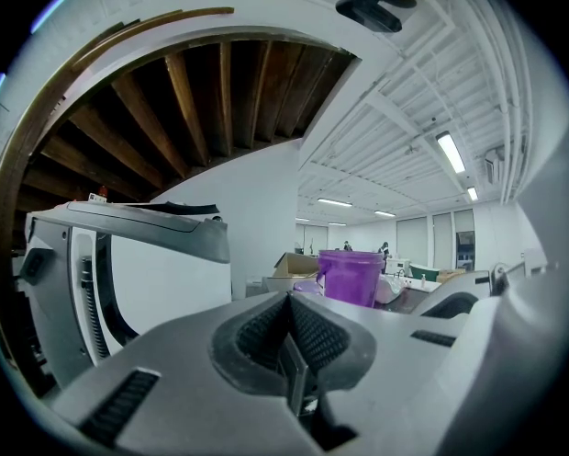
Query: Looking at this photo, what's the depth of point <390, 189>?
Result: approximately 120.2 inches
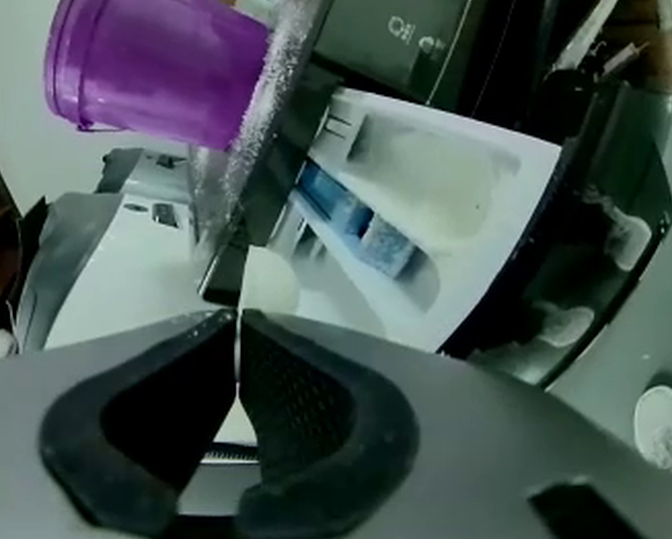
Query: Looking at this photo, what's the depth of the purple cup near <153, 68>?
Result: approximately 6.3 inches
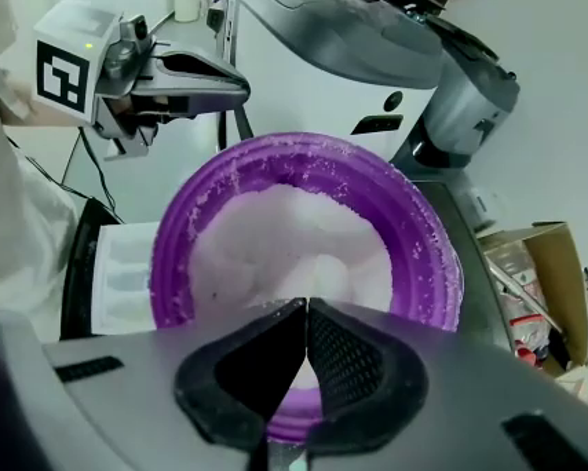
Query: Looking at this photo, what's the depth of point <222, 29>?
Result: approximately 14.7 inches
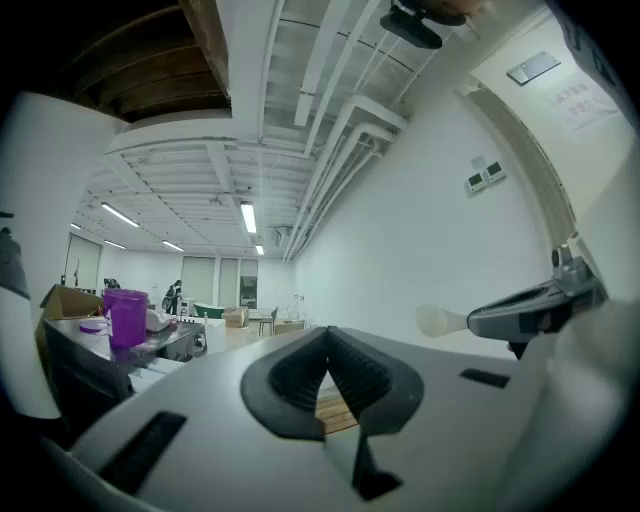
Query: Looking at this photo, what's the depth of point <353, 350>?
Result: approximately 3.0 inches
